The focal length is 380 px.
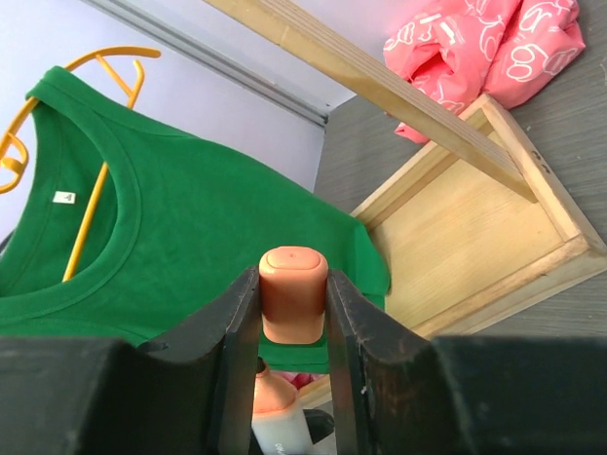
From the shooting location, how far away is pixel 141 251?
39.4 centimetres

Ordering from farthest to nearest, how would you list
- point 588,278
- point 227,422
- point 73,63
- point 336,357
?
point 73,63
point 588,278
point 336,357
point 227,422

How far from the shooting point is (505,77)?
17.49 inches

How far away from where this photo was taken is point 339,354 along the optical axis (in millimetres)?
89

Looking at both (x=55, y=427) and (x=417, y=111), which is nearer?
(x=55, y=427)

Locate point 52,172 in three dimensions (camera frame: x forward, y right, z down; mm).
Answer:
(375, -250, -54)

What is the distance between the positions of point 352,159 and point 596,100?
41.6 cm

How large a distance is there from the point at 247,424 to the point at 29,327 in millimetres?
326

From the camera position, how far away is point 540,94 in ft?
1.497

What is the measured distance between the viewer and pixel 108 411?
3.5 centimetres

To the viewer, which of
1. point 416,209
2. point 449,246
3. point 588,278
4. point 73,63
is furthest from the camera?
point 416,209

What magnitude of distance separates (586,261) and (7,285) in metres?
0.512

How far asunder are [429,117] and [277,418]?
259mm

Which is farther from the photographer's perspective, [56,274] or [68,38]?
[68,38]

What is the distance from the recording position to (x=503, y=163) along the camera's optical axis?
0.375m

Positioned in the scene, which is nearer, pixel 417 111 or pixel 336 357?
pixel 336 357

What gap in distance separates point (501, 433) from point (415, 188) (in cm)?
55.6

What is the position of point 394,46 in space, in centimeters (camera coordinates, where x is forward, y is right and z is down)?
(65.3, 15.5, -30.9)

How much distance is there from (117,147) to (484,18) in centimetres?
43.8

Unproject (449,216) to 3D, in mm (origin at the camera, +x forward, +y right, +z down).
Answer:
(506, 193, -14)

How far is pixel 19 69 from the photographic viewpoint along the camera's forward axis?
2.047 feet

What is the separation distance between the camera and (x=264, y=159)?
87.3cm

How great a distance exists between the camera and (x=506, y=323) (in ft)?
1.331
